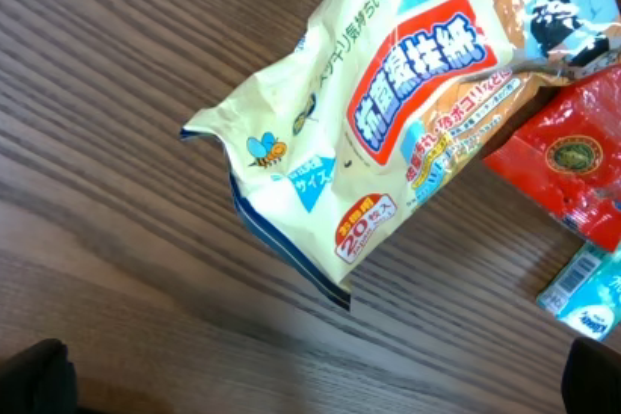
Q1. Suppose you stand behind the camera facing the same way. Which shoulder, right or left, is the red foil packet located at <585, 154> farther from?
A1. left

Q2. A puck slides from the yellow snack bag located at <464, 17> horizontally toward the right border of the image. Will it go over the image's central vertical line?
A2. no

